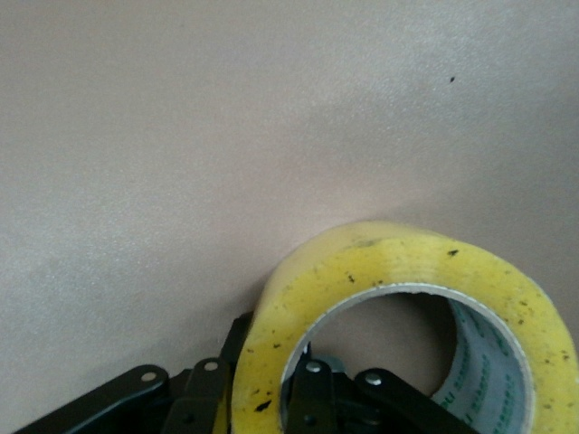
**Question:** What's the depth to the tape at pixel [362, 262]? Tell me briefly.
**Answer:** I'd estimate 10.1 cm.

**Question:** farther from camera: pixel [309, 274] than pixel [99, 240]? (Y/N)
**Answer:** N.

**Question:** Is pixel [507, 356] more in the foreground than pixel [391, 93]? (Y/N)
**Answer:** Y.

**Question:** closest to cam between pixel [409, 287] and pixel [526, 92]? Tell me briefly.
**Answer:** Pixel [409, 287], it seems.

**Question:** distance from camera to pixel [14, 290]? Tell me briefly.
**Answer:** 15.7 cm or so.

